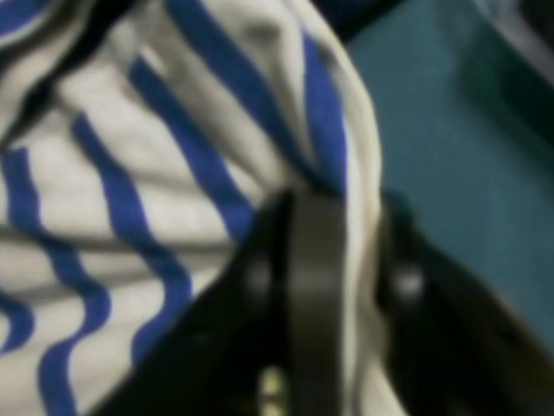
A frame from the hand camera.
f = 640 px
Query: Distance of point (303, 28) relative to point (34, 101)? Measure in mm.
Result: roughly 51 mm
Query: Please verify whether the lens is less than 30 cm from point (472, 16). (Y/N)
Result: Y
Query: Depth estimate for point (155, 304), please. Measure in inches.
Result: roughly 4.8 in
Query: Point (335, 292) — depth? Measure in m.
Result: roughly 0.092 m
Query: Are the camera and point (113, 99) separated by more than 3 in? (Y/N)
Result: Y
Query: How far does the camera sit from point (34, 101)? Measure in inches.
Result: roughly 4.8 in
